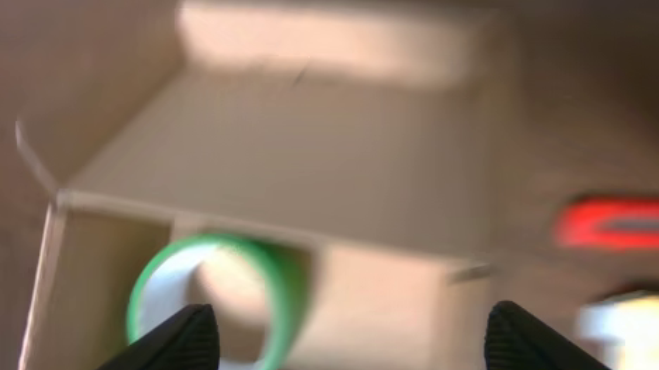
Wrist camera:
How much reach is still needed along the approach axis to get level with the tape roll, in cm? A rough figure will do. Reply in plain English.
It's 13 centimetres.
Align with the tape roll: left or right? Reply in plain English.
That's left.
